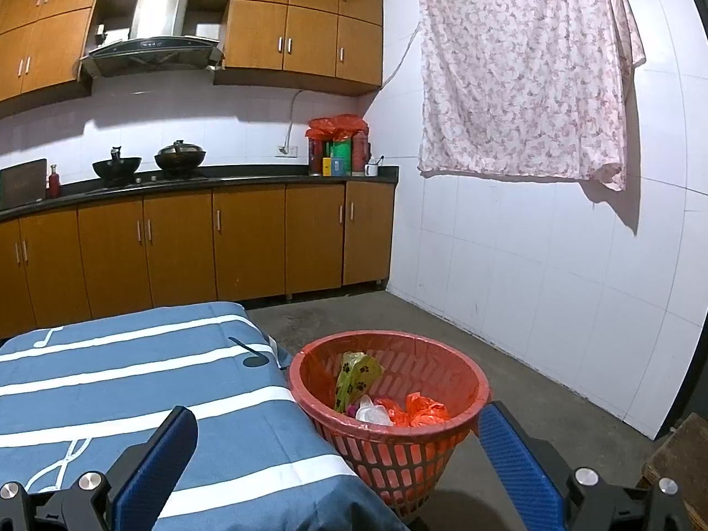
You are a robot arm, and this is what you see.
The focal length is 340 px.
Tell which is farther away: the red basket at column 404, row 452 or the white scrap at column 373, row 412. The white scrap is farther.
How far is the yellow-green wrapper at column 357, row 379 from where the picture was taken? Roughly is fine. Depth: 48 centimetres.
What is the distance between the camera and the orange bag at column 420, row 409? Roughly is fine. That's 48 centimetres.
